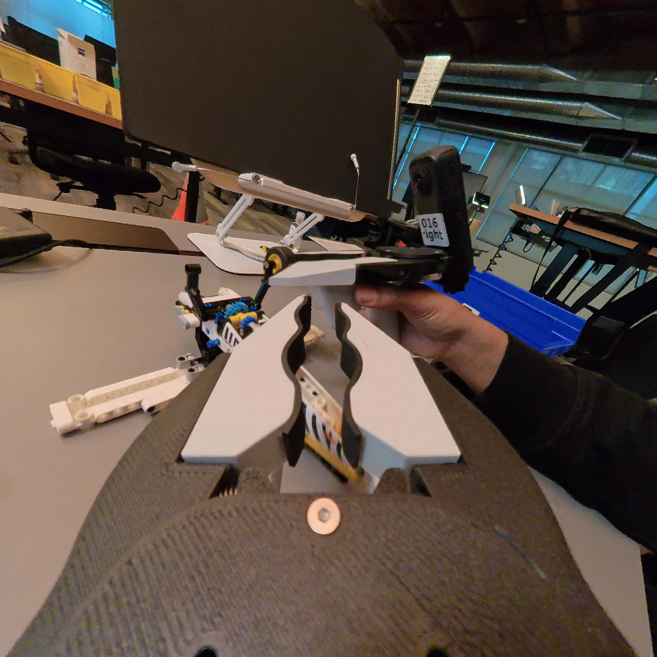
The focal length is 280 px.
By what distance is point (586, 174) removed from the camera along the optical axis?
4.992 m

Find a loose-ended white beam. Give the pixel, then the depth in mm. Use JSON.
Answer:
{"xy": [120, 394], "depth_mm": 192}

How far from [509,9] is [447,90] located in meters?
1.799

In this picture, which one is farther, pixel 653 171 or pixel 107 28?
pixel 653 171

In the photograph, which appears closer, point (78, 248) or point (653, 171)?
point (78, 248)

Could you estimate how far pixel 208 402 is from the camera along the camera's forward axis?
77 millimetres

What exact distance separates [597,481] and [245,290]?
43.5cm

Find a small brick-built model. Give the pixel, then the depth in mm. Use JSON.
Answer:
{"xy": [227, 320], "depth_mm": 212}

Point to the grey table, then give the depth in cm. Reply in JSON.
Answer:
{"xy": [89, 312], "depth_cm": 25.3}

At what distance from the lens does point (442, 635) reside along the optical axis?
38 millimetres

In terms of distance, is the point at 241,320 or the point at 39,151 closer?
the point at 241,320

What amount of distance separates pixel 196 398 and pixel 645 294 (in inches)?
93.58

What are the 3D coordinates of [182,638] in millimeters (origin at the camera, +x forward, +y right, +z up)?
(38, -20, -42)

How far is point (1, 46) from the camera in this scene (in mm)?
950

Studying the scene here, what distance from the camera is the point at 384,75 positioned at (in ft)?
1.635

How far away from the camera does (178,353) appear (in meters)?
0.248

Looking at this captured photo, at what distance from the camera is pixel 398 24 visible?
13.440 feet

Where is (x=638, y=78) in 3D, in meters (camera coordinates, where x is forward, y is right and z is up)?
(3.052, 3.434, 2.764)

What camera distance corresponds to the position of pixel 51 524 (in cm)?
12.9

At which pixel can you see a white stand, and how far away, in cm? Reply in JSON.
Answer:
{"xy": [227, 248], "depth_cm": 50.3}
